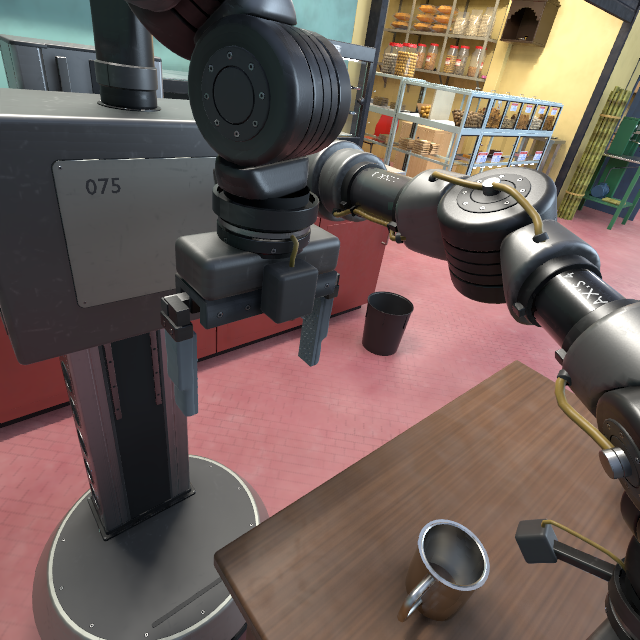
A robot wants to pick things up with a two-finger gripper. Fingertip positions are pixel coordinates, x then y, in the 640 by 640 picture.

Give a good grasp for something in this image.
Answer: [[407, 561], [483, 596]]

